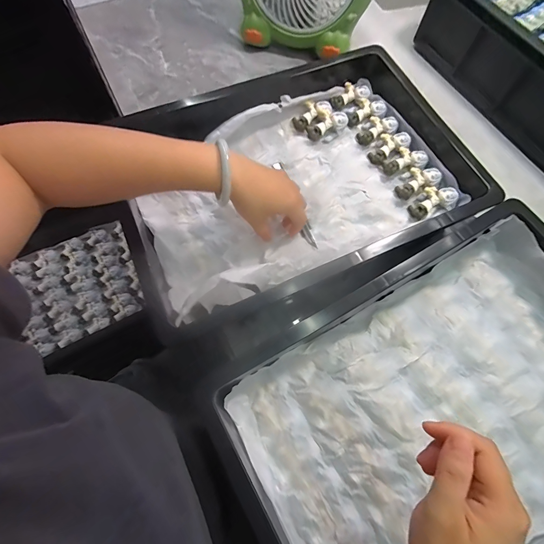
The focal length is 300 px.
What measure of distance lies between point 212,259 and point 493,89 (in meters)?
0.556

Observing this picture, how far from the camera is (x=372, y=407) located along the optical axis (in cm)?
33.8

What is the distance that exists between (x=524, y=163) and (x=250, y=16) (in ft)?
1.747

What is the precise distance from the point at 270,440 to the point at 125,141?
329 millimetres

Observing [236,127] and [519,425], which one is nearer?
[519,425]

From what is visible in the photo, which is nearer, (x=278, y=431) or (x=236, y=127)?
(x=278, y=431)

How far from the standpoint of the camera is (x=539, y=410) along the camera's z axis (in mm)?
339

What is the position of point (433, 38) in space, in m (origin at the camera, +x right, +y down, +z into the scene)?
(0.293, -0.423, 0.551)

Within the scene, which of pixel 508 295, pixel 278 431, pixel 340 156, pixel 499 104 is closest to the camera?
pixel 278 431

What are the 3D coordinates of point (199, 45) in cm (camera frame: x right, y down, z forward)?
(-13.7, -42.8, 57.4)

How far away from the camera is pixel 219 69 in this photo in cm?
56.4

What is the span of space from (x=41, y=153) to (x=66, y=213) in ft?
1.550

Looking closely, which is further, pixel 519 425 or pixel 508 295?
pixel 508 295

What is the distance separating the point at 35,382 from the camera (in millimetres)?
195

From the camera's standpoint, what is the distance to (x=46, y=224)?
660 millimetres

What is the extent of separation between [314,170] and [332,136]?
68 millimetres

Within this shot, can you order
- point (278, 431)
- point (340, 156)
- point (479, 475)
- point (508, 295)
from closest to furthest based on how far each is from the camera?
point (479, 475) → point (278, 431) → point (508, 295) → point (340, 156)

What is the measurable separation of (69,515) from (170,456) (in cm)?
7.8

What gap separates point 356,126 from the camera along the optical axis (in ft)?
1.589

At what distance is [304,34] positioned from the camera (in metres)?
0.540

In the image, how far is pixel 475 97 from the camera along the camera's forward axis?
1.786 feet

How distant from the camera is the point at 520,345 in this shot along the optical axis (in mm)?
371

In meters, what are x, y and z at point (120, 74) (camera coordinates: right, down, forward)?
(-0.274, -0.357, 0.549)
